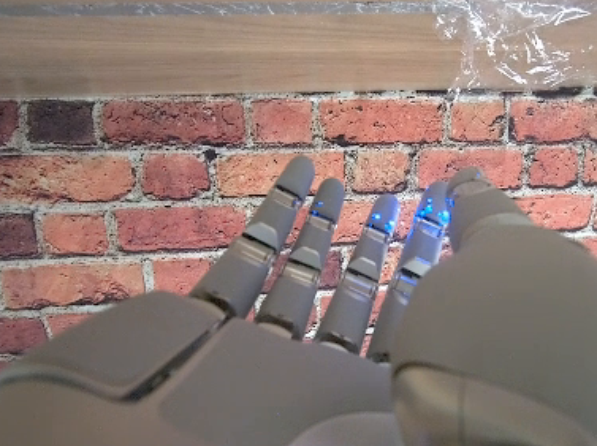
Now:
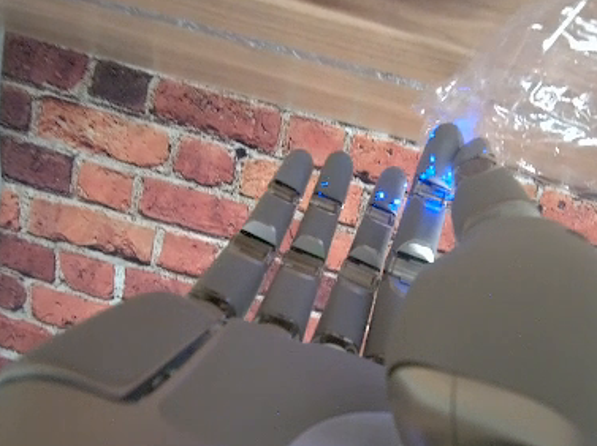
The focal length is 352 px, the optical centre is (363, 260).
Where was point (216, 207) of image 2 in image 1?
[199, 219]
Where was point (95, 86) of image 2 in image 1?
[34, 130]
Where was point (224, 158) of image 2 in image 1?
[194, 166]
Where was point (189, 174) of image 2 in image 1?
[162, 193]
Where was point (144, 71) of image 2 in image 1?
[83, 100]
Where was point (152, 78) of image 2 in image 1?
[94, 104]
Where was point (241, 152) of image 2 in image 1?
[210, 154]
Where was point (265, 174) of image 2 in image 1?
[241, 169]
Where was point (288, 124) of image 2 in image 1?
[251, 110]
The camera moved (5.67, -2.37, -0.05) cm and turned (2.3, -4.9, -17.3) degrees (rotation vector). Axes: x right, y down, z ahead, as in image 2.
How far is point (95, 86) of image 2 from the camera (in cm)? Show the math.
Same point in image 1: (34, 130)
Lens distortion: small, but non-square pixels can throw off triangulation
Estimated depth ≈ 51.5 cm
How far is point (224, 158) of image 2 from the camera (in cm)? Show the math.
Same point in image 1: (194, 166)
Lens distortion: small, but non-square pixels can throw off triangulation
Estimated depth ≈ 53.0 cm
